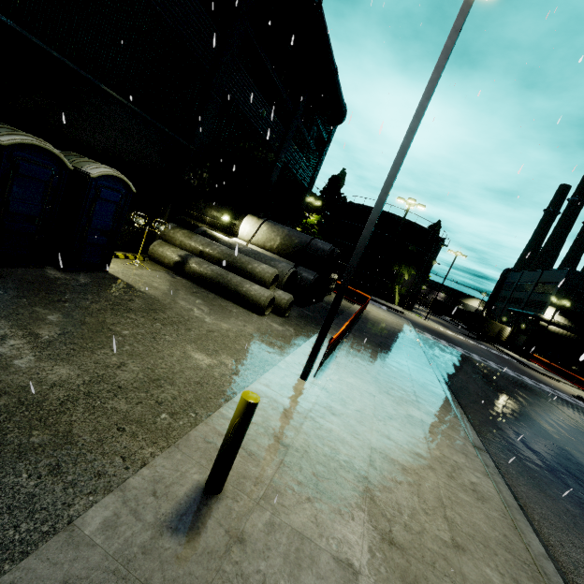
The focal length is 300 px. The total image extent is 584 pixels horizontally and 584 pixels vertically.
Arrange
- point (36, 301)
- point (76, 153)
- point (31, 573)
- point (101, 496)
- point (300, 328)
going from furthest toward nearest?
point (300, 328), point (76, 153), point (36, 301), point (101, 496), point (31, 573)

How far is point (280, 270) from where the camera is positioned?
13854mm

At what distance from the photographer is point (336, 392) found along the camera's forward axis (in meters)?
7.14

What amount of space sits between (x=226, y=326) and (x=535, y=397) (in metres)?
20.6

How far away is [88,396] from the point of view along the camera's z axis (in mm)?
4195

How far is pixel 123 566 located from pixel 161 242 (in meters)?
12.0

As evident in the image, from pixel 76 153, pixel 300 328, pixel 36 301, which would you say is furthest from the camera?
pixel 300 328

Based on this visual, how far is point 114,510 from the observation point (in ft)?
9.14

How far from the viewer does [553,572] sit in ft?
13.8

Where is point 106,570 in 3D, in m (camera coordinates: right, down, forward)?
(-1.45, 2.17, 2.35)

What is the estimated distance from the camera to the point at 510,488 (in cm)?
644

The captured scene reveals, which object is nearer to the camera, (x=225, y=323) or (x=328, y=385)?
(x=328, y=385)

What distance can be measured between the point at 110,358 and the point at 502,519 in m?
7.10

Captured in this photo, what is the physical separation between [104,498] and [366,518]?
120 inches

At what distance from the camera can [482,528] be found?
4.53 m

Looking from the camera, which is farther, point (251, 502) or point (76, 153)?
point (76, 153)

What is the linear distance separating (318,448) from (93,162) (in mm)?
9177

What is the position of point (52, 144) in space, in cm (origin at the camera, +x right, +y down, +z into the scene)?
(-677, -417, 853)

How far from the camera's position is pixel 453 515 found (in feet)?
15.0

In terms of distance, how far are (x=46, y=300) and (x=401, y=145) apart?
26.4 ft

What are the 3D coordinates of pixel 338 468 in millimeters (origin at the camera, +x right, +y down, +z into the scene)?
(705, 2686, 4560)

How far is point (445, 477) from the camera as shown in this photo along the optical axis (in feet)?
17.9
